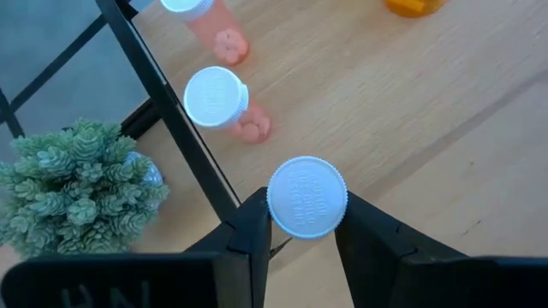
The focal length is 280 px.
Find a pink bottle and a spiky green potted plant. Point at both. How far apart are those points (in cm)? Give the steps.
Pink bottle: pixel (306, 197), depth ≈ 8.9 cm
Spiky green potted plant: pixel (77, 185), depth ≈ 23.8 cm
Difference across the image ≈ 18.2 cm
Depth difference = 23.8 - 8.9 = 14.9 cm
Distance = √(difference across the image² + depth difference²) = √(18.2² + 14.9²) = 23.5 cm
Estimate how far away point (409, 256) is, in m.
0.059
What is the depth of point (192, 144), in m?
0.149
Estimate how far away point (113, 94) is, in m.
1.311
